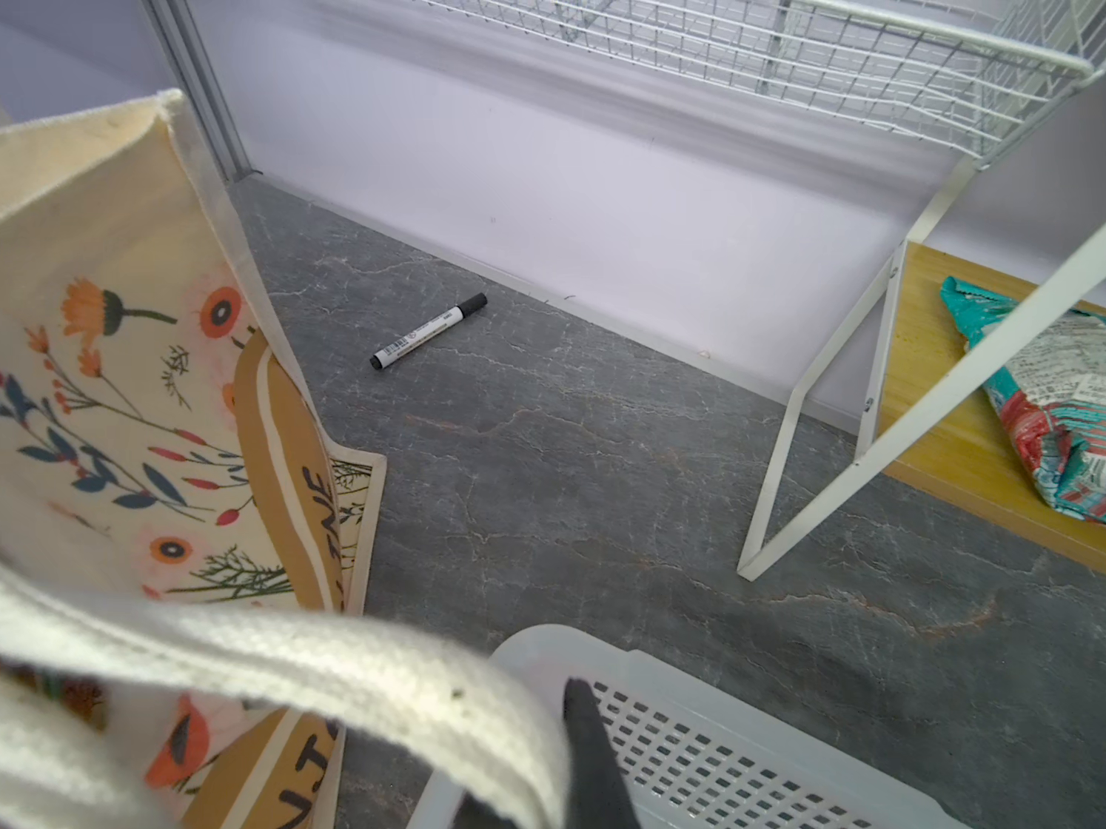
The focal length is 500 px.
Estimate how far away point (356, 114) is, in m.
0.545
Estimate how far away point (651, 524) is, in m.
0.399
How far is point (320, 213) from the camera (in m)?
0.611
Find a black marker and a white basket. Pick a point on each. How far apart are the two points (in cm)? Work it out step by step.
Black marker: at (388, 356), depth: about 47.0 cm
White basket: at (758, 806), depth: about 24.7 cm
Gap in the image plane: about 34.8 cm
Depth gap = 47.0 - 24.7 = 22.3 cm
Distance = sqrt(gap in the image plane^2 + depth gap^2) = sqrt(34.8^2 + 22.3^2) = 41.3 cm
